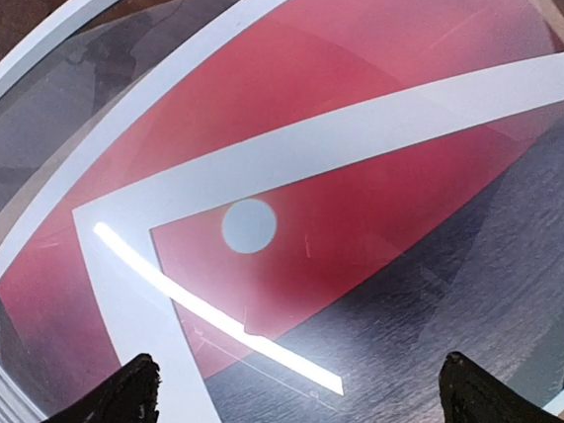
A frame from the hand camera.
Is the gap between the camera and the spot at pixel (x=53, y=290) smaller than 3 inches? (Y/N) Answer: N.
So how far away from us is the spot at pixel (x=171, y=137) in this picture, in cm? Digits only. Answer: 15.7
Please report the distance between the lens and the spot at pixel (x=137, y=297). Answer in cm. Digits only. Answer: 16.3
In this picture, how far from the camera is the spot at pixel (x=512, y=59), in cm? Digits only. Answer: 12.8
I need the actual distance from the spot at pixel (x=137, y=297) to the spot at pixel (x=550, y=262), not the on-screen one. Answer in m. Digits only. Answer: 0.213
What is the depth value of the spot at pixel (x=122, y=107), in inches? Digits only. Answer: 6.4
